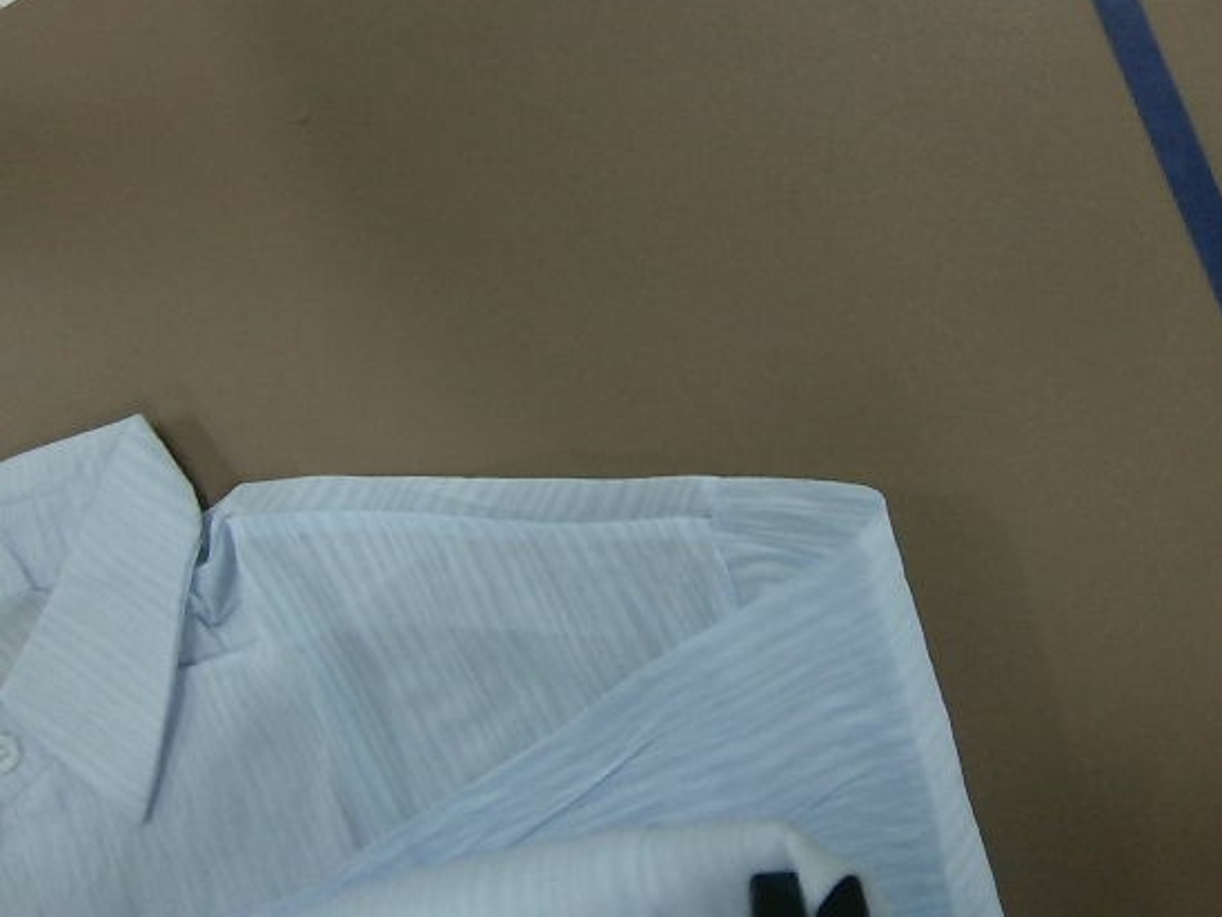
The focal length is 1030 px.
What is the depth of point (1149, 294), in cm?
25.3
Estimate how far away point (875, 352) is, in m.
0.268
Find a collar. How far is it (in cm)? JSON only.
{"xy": [85, 688], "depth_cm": 31.8}
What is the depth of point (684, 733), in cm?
27.6
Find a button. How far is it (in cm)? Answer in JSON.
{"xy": [12, 755], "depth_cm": 32.5}
